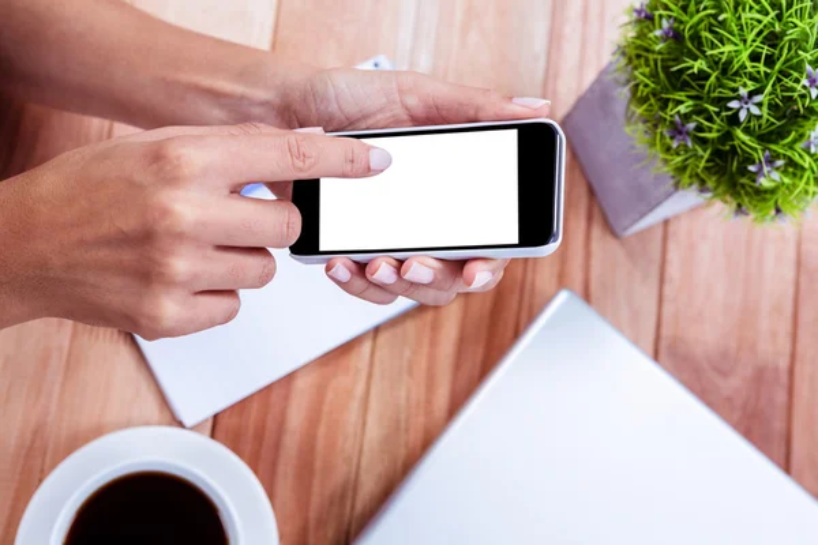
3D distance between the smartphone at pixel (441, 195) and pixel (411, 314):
10.4 centimeters
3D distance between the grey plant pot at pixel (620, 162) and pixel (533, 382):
12.1 centimeters
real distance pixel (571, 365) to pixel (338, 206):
13.5 centimeters
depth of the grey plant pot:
52.3 centimeters
